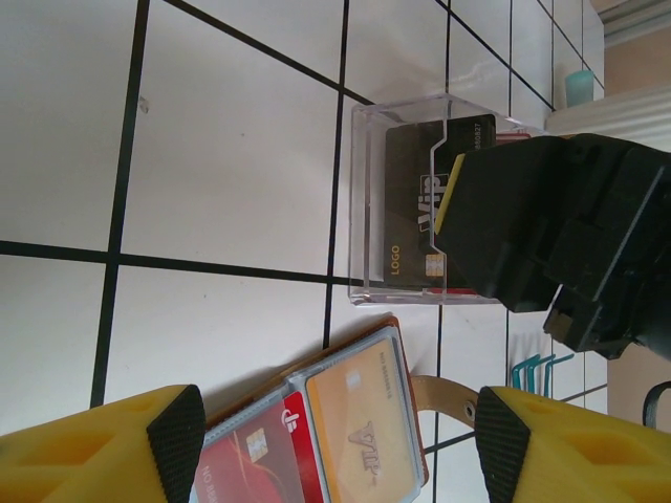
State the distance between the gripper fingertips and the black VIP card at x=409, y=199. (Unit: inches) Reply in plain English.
It measures 5.7 in.

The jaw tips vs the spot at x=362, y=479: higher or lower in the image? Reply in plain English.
The jaw tips are higher in the image.

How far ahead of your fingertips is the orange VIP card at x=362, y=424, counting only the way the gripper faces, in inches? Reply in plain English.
I'd say 2.9 in.

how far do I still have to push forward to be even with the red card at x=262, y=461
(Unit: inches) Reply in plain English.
Approximately 1.5 in.

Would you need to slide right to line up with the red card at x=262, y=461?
No.

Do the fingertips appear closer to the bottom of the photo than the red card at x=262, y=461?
No.

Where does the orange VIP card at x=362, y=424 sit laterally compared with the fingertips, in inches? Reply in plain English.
Something like 0.5 in right.

